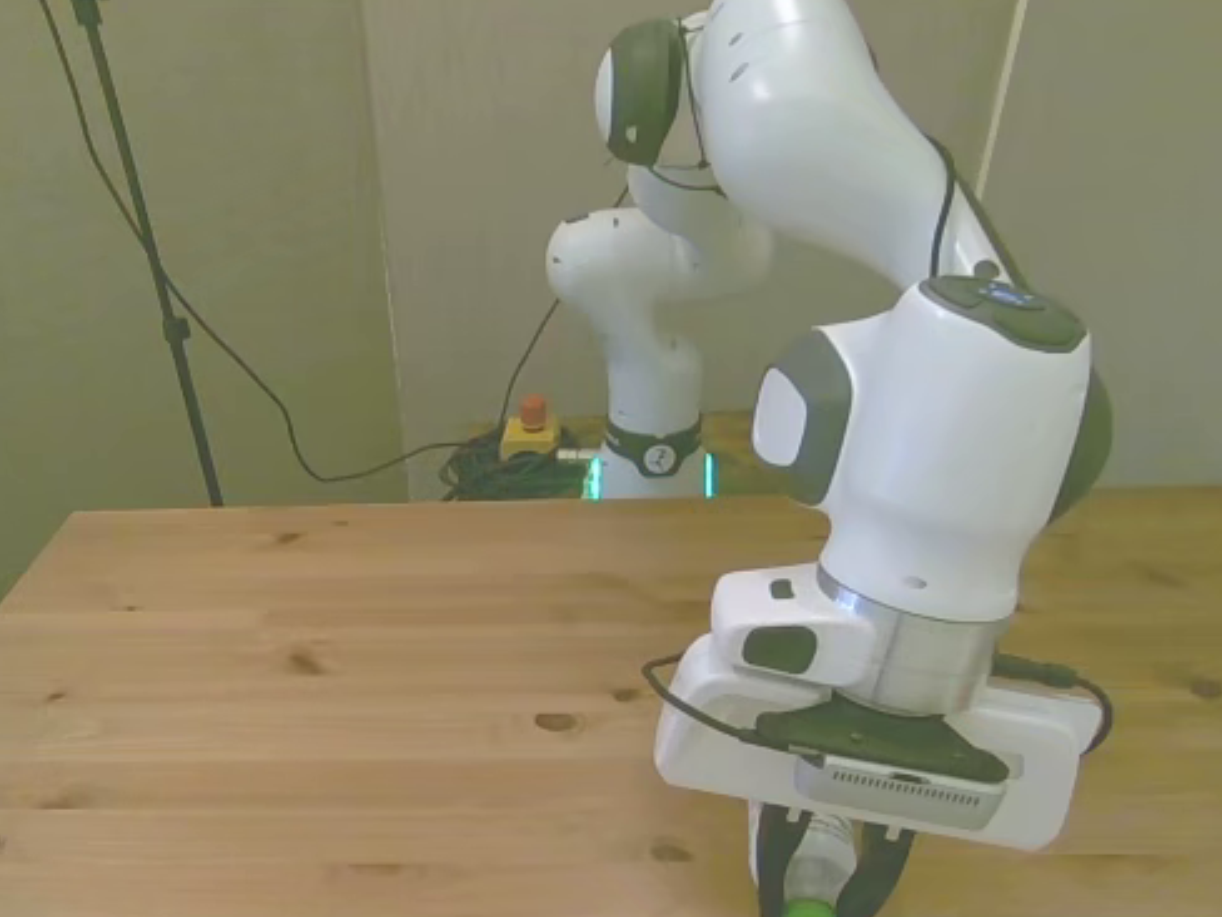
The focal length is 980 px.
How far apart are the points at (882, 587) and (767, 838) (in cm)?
15.8
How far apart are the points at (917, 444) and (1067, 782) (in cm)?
18.9
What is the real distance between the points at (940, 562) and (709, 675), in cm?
11.3
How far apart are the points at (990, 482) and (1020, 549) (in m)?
0.041
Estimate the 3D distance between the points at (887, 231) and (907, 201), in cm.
2.1
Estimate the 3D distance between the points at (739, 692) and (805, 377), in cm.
15.3
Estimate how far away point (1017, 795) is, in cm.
46.6
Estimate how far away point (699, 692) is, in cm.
46.6
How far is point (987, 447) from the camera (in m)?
0.385
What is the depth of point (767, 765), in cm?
48.1
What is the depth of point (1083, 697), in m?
0.458
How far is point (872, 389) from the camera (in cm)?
42.4
